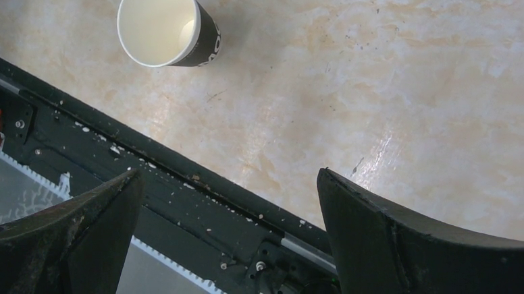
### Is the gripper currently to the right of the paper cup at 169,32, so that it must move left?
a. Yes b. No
a.

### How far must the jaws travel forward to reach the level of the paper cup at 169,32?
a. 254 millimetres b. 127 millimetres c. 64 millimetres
a.

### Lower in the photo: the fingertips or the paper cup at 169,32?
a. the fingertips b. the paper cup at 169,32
a.

